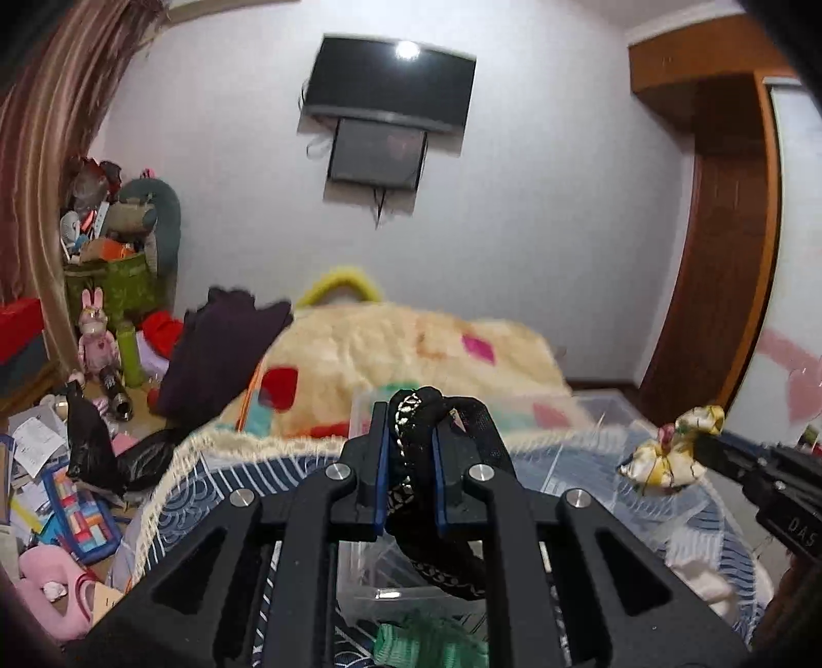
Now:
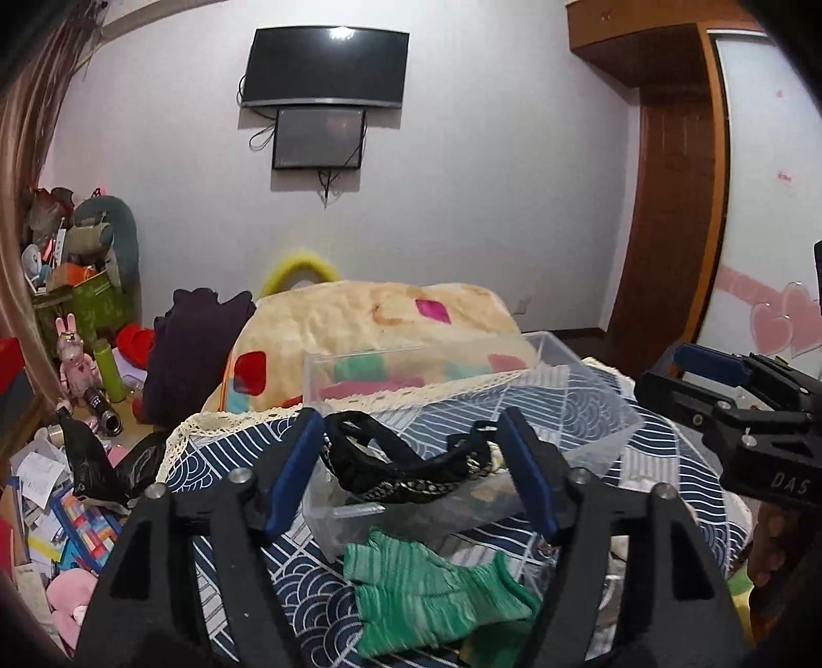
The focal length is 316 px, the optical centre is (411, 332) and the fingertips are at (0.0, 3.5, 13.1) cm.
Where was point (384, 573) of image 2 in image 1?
[423, 661]
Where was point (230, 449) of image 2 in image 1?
[246, 479]
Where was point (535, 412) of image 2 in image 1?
[590, 478]
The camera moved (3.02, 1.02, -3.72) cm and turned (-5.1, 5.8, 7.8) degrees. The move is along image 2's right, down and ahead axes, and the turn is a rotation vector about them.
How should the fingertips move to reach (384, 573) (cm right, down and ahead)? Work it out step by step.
Same point in image 1: (423, 661)
Lens distortion: too large to triangulate
Estimated depth ≈ 13.2 cm
Right of the camera ≈ -1.4 cm
Down from the camera ≈ 12.8 cm
From the fingertips = (right, down, depth) - fingertips = (-1.4, 12.8, 13.2) - (0.0, 3.5, 13.1) = (-1.4, 9.3, 0.1) cm
Would the fingertips close on that exact spot? no
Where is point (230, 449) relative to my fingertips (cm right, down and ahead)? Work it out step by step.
Same point in image 1: (246, 479)
Lens distortion: too large to triangulate
Estimated depth ≈ 25.1 cm
Right of the camera ≈ -17.2 cm
Down from the camera ≈ 11.2 cm
From the fingertips = (right, down, depth) - fingertips = (-17.2, 11.2, 25.1) - (0.0, 3.5, 13.1) = (-17.2, 7.7, 12.0) cm
Would the fingertips close on that exact spot? no
